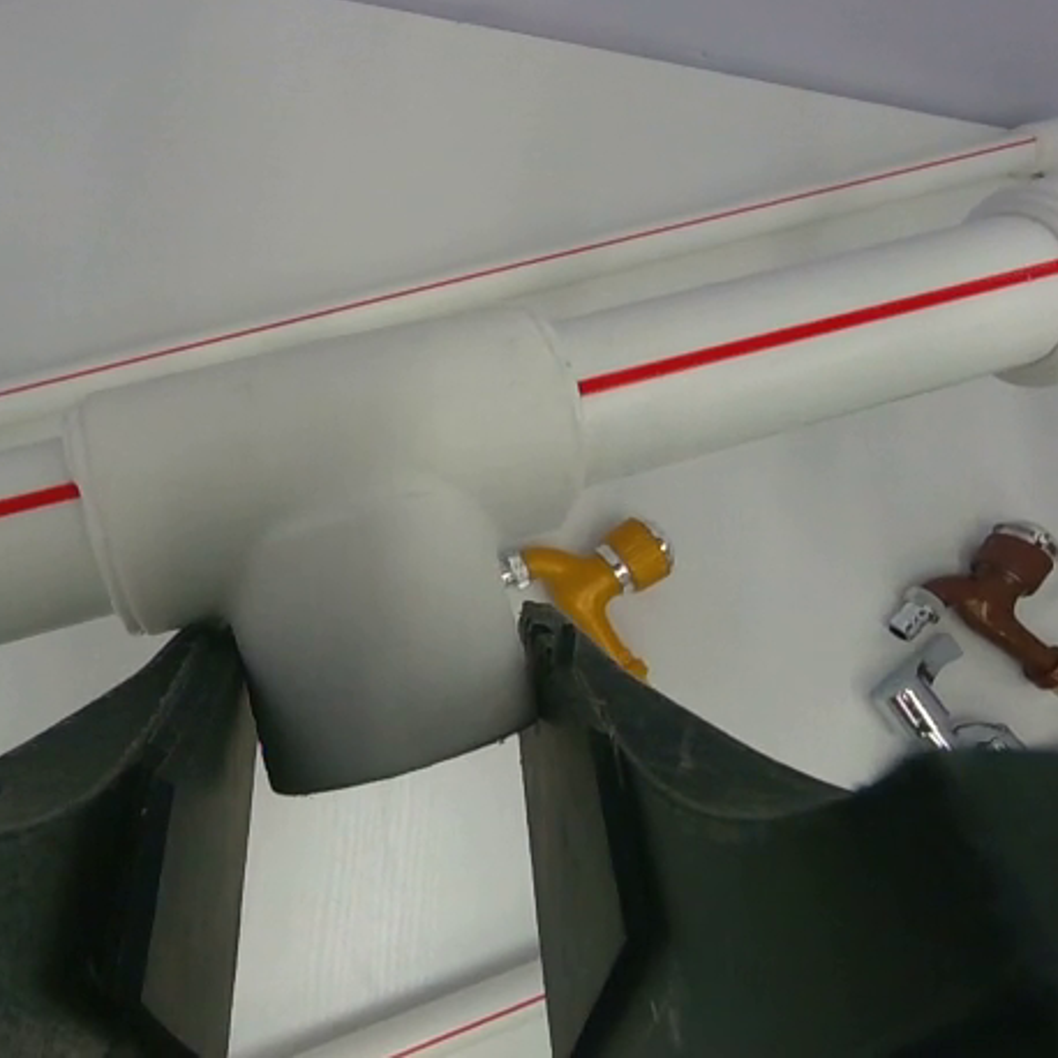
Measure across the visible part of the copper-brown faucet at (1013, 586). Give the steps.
Actual size ≈ 7.1 cm
Edges: (993, 641), (1035, 528)
Apparent size = √((1035 − 993)² + (641 − 528)²) = 121 px
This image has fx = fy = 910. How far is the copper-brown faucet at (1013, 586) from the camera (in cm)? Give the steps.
Distance = focal length × actual size / apparent size = 910 × 7.1 / 121 = 53.4 cm
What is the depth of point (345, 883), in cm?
46.9
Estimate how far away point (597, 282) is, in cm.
56.6
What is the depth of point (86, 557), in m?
0.123
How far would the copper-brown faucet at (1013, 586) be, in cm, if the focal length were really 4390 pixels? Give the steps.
Distance = focal length × actual size / apparent size = 4390 × 7.1 / 121 = 257.6 cm
